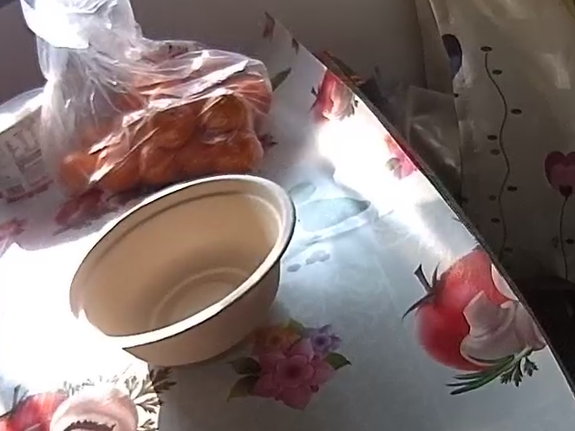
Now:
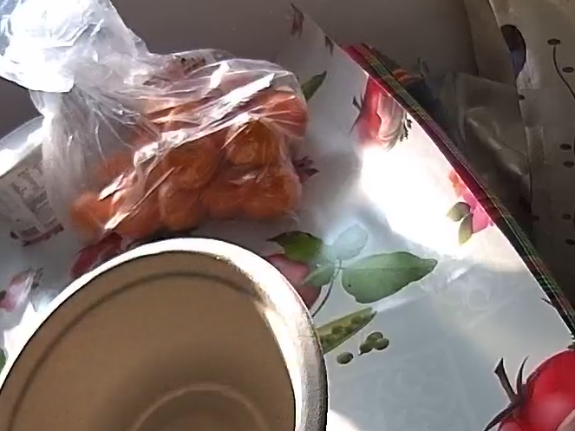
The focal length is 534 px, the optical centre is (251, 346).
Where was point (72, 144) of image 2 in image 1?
[69, 107]
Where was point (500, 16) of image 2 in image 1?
[442, 27]
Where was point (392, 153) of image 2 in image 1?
[340, 125]
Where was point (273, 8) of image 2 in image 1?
[248, 15]
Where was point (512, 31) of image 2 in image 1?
[452, 40]
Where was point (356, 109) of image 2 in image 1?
[314, 96]
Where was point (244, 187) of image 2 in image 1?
[215, 147]
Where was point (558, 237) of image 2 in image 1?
[484, 216]
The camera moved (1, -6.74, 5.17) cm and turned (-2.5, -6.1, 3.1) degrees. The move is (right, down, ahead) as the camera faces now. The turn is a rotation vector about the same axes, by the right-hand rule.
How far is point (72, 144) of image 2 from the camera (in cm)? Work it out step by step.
In image 1: (69, 107)
Lens distortion: too large to triangulate
Depth by eye ≈ 37.2 cm
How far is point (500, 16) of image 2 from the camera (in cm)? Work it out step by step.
In image 1: (442, 27)
Lens distortion: too large to triangulate
Depth by eye ≈ 31.6 cm
